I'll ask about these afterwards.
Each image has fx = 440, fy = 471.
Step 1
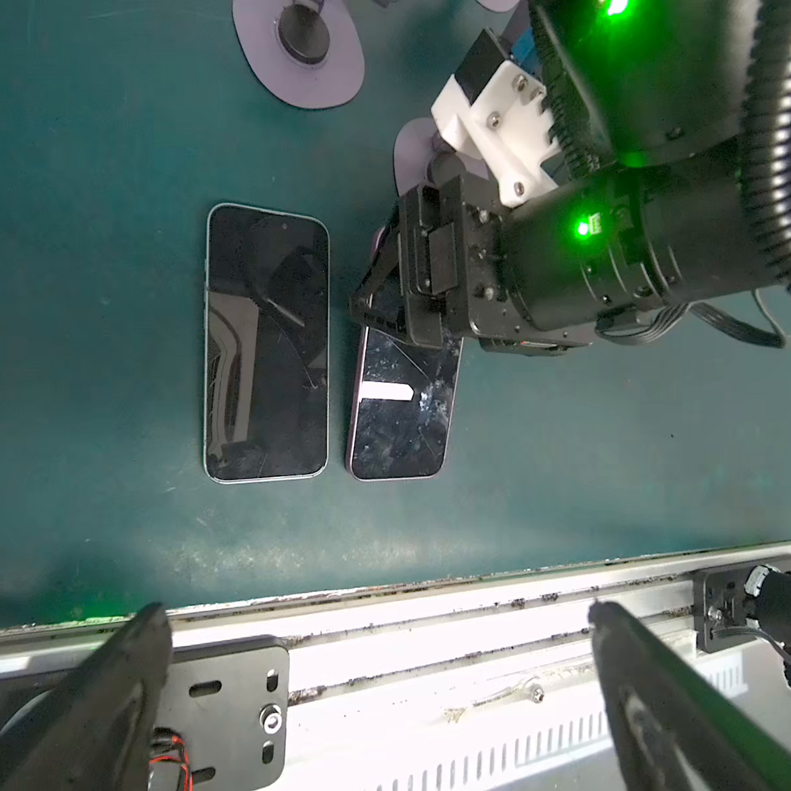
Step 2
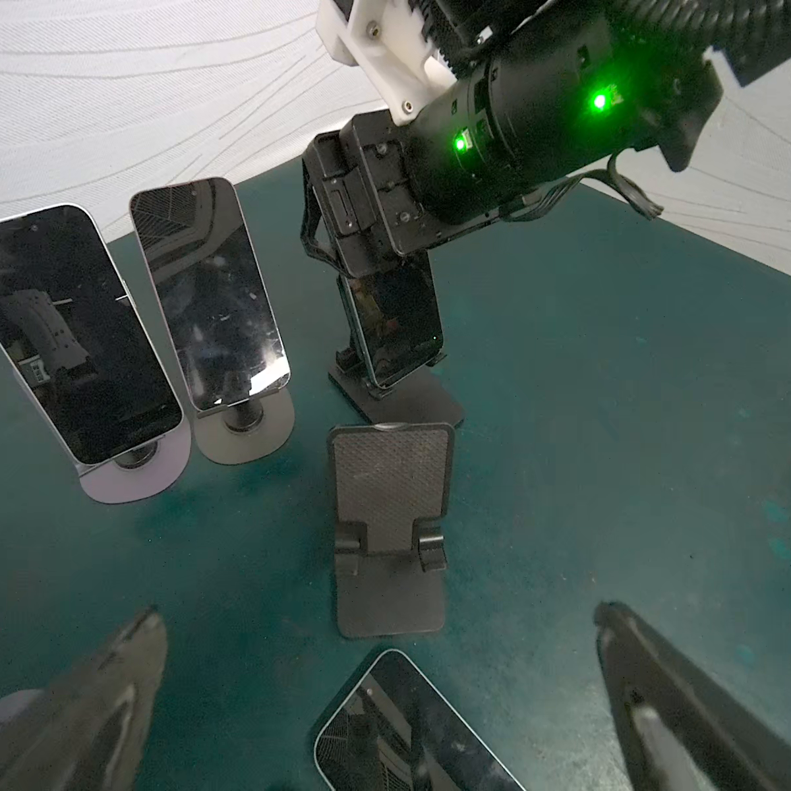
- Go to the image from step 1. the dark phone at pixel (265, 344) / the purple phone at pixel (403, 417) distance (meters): 0.10
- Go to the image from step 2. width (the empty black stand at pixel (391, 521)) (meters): 0.07
